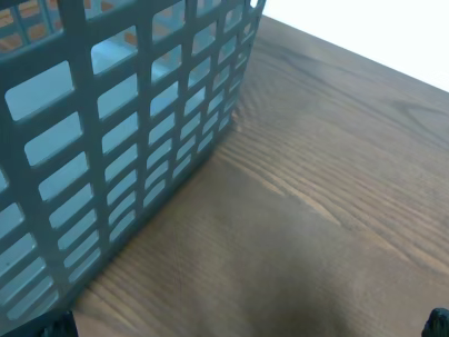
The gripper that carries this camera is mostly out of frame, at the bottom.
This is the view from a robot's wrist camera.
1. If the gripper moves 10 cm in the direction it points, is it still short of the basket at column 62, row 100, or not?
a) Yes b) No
b)
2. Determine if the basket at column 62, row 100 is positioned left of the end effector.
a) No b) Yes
b)
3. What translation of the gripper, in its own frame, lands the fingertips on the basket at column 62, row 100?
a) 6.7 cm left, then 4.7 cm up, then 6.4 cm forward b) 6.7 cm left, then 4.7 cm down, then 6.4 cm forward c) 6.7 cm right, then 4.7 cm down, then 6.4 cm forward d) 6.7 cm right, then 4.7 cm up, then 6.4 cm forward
a)
